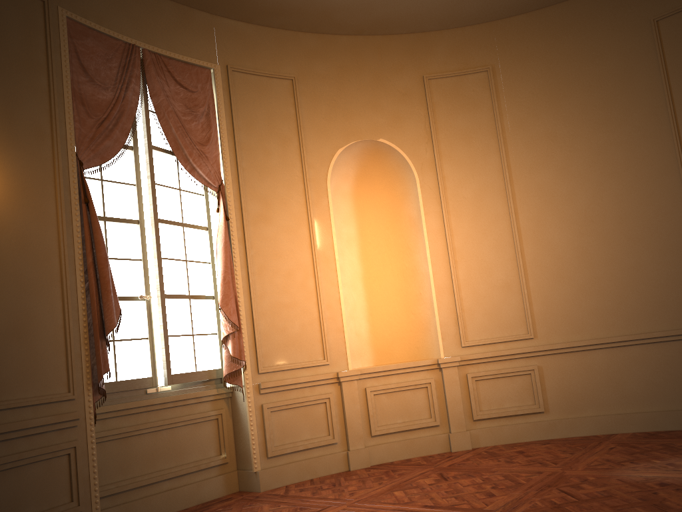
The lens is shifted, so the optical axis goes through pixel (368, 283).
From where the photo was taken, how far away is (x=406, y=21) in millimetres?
5935

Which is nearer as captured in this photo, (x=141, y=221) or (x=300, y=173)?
(x=141, y=221)

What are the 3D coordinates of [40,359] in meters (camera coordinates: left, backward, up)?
(2.05, -3.69, -0.48)

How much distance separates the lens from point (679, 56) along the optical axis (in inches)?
212

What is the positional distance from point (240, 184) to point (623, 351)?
3.86 m

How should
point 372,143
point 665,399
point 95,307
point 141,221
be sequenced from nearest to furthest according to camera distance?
1. point 95,307
2. point 141,221
3. point 665,399
4. point 372,143

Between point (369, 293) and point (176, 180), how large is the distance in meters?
2.24

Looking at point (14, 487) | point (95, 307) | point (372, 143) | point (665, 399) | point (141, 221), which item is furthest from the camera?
point (372, 143)

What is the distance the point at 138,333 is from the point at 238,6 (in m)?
3.05

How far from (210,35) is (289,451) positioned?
378 cm

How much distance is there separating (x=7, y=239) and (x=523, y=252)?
4.37m

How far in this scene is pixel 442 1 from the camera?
5680 millimetres

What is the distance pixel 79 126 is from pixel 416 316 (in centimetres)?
349

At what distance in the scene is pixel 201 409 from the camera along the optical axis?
4935mm

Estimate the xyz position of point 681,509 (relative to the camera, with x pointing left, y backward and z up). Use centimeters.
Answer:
(-167, -316, -120)

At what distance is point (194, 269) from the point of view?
16.6 ft

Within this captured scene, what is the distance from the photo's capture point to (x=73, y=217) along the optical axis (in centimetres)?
408

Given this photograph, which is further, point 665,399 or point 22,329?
point 665,399

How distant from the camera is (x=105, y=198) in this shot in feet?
15.1

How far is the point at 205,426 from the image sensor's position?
4.94m

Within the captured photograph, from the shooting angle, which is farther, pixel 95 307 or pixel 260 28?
pixel 260 28

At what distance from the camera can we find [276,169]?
217 inches

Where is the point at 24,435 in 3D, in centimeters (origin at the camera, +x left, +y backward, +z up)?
(203, -348, -89)
